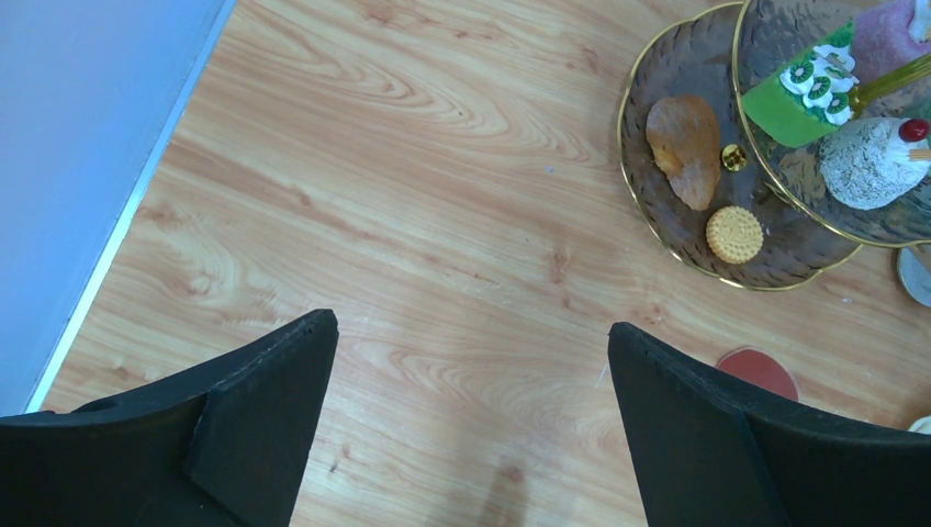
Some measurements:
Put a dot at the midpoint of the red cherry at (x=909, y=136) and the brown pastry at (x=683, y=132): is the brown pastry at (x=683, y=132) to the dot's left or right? left
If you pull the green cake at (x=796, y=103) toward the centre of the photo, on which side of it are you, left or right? left
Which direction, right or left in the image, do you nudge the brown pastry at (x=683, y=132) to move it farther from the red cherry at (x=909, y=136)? left
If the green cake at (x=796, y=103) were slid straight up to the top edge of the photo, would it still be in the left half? no
